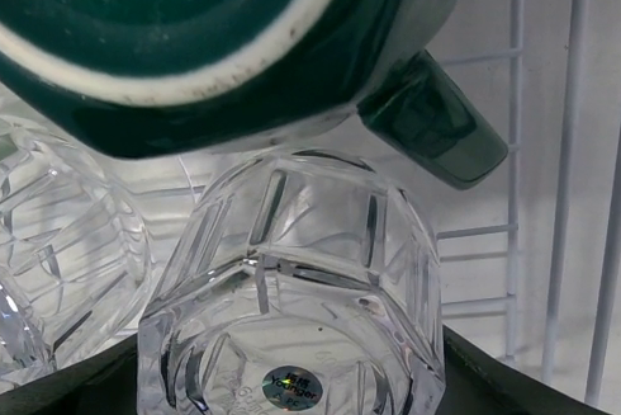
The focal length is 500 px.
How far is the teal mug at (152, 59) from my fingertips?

108 millimeters

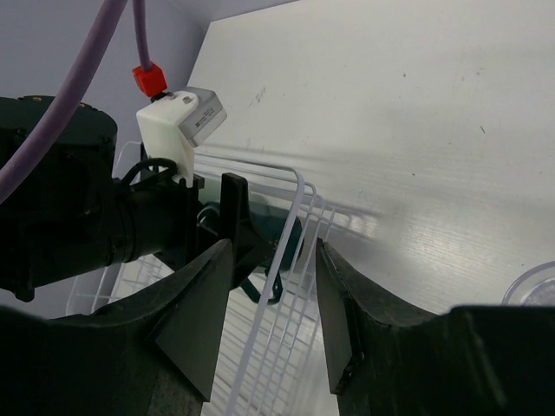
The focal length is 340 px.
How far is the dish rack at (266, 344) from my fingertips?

321 millimeters

